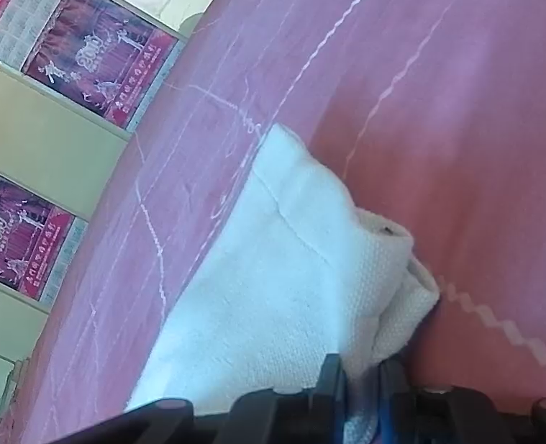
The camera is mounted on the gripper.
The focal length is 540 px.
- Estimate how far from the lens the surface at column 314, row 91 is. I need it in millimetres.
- 306 mm
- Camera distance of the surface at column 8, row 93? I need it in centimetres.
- 182.4 cm
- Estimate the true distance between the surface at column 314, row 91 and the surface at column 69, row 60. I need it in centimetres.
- 182.8 cm
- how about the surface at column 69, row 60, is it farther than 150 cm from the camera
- yes
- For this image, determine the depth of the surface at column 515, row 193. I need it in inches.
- 5.2 in
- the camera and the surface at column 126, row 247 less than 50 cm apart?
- no
